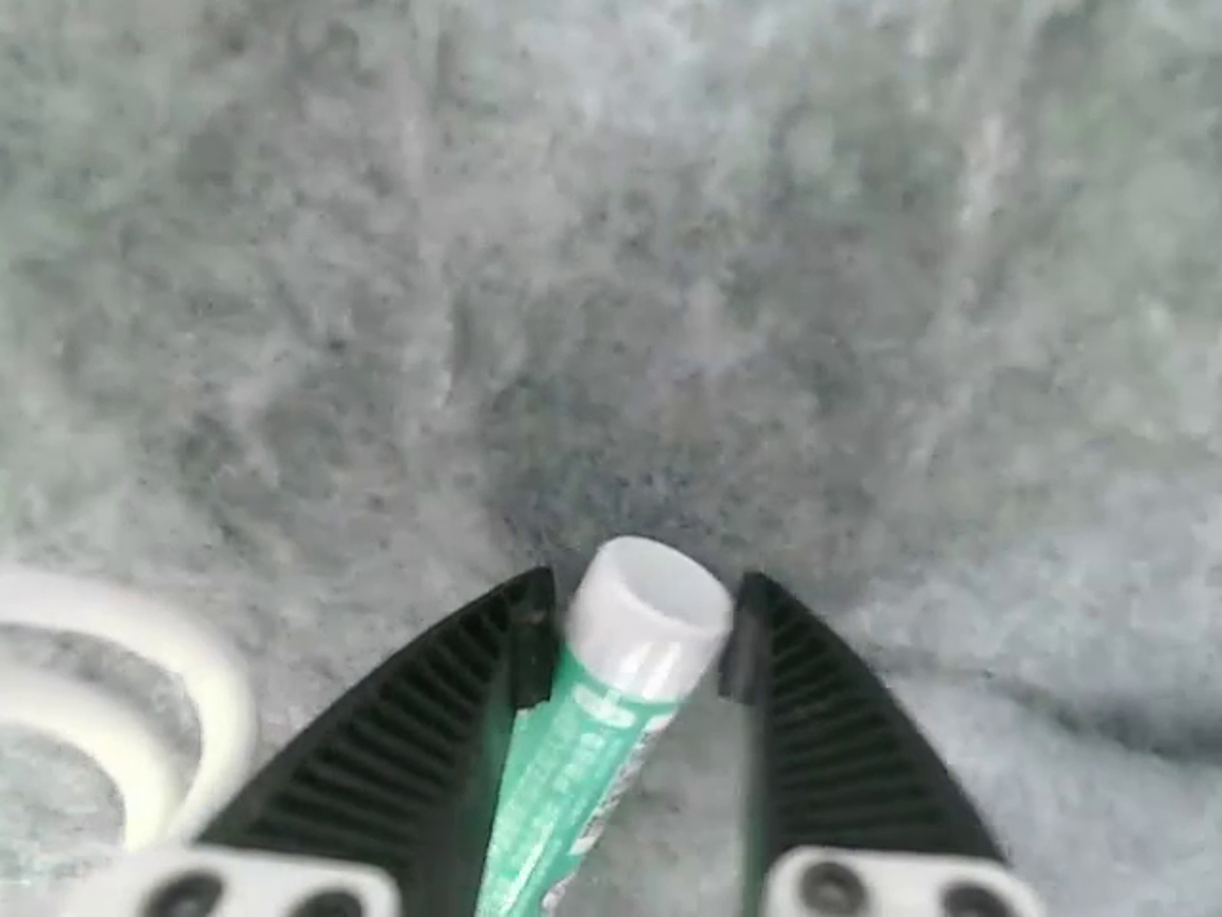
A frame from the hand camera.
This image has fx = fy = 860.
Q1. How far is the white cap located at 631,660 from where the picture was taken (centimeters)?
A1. 11.9

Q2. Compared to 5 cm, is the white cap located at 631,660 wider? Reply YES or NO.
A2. NO

